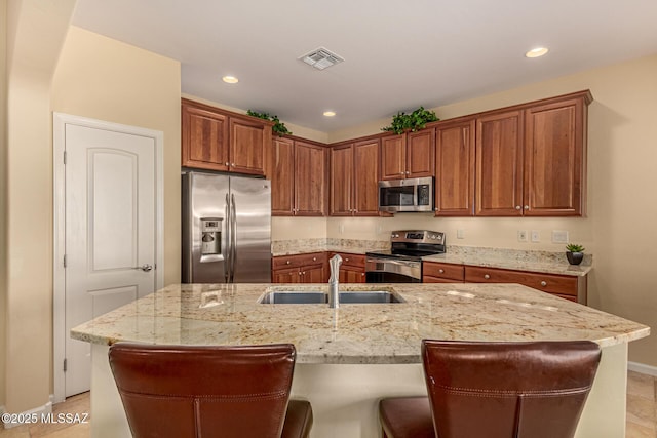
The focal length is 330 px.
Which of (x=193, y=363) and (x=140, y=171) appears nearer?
(x=193, y=363)

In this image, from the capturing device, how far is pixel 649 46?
2.65m

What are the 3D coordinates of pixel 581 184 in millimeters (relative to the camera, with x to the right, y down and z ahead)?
(2250, -310, 2906)

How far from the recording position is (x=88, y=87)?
244 cm

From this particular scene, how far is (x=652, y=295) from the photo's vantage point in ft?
9.22

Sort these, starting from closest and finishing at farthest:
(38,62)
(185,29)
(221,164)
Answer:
1. (38,62)
2. (185,29)
3. (221,164)

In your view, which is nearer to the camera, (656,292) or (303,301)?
(303,301)

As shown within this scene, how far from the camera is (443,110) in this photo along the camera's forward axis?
13.4ft

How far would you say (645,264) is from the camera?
9.31ft

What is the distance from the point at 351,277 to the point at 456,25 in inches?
122

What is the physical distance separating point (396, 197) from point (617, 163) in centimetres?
214

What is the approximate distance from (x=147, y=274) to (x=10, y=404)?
3.64 feet

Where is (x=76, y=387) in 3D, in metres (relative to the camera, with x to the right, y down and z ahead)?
(-1.87, 1.25, 2.42)

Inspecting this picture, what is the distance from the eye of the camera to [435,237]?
4105mm

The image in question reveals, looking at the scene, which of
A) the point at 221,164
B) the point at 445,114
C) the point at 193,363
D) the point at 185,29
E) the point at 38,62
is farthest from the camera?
the point at 445,114

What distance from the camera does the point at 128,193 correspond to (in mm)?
2641

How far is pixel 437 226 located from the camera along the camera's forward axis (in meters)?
4.15

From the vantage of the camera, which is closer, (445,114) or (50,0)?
(50,0)

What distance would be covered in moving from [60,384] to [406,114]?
4.32 meters

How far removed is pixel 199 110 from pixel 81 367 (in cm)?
240

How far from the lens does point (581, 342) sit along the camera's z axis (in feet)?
2.75

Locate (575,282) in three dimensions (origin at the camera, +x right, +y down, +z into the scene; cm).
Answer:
(203, 52, 268)

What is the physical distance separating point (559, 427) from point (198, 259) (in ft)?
9.19
